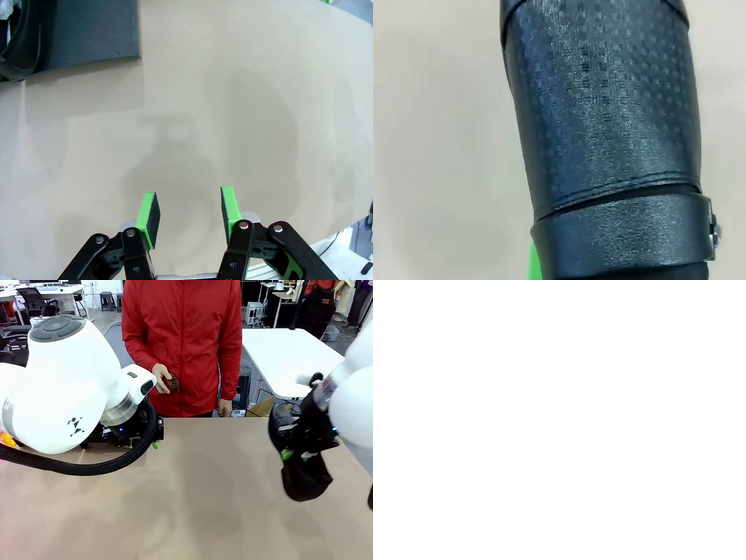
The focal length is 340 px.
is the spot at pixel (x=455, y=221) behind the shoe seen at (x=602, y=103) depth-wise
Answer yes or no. Yes
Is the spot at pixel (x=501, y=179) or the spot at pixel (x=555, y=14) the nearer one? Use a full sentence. Of the spot at pixel (x=501, y=179) and the spot at pixel (x=555, y=14), the lower depth value goes to the spot at pixel (x=555, y=14).
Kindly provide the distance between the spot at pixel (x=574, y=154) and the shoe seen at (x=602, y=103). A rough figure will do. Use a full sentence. The straight-line distance between the spot at pixel (x=574, y=154) and the shoe seen at (x=602, y=103) is 17 mm.
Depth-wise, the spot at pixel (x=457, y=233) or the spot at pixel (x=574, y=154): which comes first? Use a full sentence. Of the spot at pixel (x=457, y=233) and the spot at pixel (x=574, y=154), the shallower in depth is the spot at pixel (x=574, y=154).
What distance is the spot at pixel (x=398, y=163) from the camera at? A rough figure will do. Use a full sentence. From the viewpoint of this photo, the spot at pixel (x=398, y=163) is 369 mm away.
